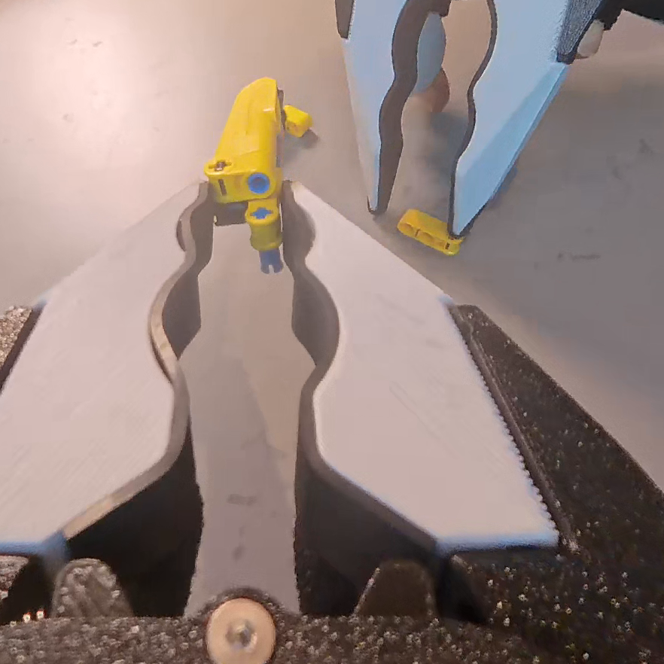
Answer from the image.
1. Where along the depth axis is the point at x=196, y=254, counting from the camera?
11.0cm or so.
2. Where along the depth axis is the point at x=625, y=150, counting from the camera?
26.4cm or so.
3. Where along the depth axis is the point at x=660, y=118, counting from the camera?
27.6cm or so.
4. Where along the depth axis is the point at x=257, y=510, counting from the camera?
18.0cm or so.
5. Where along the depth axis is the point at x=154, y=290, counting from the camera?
9.6cm or so.
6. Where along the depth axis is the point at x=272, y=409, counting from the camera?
19.5cm or so.
